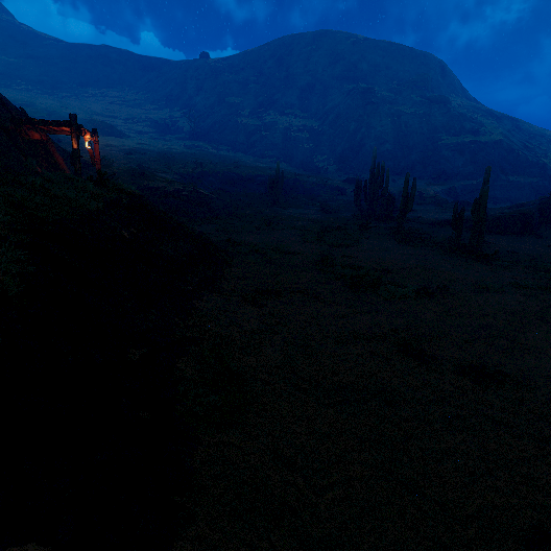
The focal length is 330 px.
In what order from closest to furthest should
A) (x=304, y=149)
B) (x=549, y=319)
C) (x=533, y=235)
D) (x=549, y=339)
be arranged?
(x=549, y=339) < (x=549, y=319) < (x=533, y=235) < (x=304, y=149)

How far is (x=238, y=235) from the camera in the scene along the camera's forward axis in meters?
17.9

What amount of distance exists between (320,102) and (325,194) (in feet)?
158

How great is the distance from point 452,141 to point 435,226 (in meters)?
40.0

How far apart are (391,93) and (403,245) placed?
69.0m

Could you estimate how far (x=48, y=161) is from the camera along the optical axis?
56.7 feet

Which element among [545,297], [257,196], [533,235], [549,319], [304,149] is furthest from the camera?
[304,149]

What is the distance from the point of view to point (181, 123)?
2992 inches

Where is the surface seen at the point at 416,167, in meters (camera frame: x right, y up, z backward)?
(22.74, 17.46, -53.77)

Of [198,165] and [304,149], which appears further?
[304,149]

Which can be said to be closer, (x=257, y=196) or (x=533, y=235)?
(x=533, y=235)

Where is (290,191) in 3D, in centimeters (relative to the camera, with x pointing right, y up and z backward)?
(177, 1009, -3978)

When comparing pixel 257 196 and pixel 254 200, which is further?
pixel 257 196

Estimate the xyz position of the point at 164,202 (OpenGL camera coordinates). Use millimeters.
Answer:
(-7224, 4718, -21443)

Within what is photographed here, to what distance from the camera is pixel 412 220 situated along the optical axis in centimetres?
2555

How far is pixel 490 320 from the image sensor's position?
8.14m

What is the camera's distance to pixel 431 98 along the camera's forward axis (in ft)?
215

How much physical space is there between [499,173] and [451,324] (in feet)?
171

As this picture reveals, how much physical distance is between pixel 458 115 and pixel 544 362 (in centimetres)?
6974

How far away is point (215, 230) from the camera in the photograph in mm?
19336

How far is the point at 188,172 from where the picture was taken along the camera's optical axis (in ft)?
113

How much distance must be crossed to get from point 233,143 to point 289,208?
42.0 metres

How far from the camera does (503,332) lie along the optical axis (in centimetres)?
760
